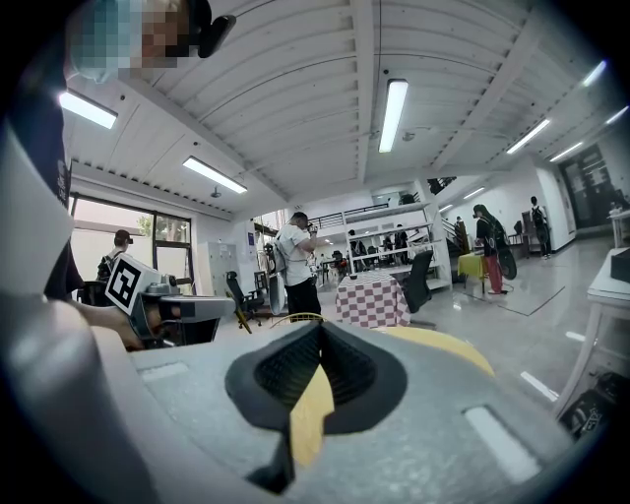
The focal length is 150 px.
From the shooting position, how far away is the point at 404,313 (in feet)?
4.224

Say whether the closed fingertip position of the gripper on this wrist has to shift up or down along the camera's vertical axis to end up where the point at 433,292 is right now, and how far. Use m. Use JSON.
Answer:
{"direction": "down", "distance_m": 0.884}

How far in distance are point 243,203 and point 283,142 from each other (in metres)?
2.416

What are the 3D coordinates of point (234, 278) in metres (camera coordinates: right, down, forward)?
(-1.834, 0.643, 3.010)

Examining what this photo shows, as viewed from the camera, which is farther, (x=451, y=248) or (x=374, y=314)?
(x=451, y=248)

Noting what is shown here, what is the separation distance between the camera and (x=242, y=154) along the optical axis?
6.730 ft

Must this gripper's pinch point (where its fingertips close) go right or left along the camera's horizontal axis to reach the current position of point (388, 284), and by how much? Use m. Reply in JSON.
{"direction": "right", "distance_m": 0.714}

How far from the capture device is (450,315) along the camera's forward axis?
5.303 ft

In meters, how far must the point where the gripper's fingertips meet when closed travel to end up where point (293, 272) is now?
1.570

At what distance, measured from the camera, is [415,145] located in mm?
2288

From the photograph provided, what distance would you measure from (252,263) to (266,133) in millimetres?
3810

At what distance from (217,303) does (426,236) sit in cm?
339.2

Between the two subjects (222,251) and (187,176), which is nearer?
(187,176)

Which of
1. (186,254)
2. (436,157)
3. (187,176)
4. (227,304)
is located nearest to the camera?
(227,304)

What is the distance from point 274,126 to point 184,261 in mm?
3626

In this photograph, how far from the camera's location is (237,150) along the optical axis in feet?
6.356

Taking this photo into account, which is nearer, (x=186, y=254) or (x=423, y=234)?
(x=423, y=234)

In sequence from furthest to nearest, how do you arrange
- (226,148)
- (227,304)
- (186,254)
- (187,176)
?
1. (186,254)
2. (187,176)
3. (226,148)
4. (227,304)

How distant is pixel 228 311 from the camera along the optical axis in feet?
0.602

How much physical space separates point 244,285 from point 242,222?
2209 mm

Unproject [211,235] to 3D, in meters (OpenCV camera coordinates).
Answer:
(-2.927, -0.366, 3.569)

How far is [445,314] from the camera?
1692mm

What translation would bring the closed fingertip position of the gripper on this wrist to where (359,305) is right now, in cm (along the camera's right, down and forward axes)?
(44.4, 53.6, 135.3)

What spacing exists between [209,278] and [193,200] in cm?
197.6

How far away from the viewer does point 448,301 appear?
2.027 metres

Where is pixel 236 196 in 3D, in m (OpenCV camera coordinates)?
(-2.069, -1.349, 3.412)

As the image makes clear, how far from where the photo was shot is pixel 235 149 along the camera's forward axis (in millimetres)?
1898
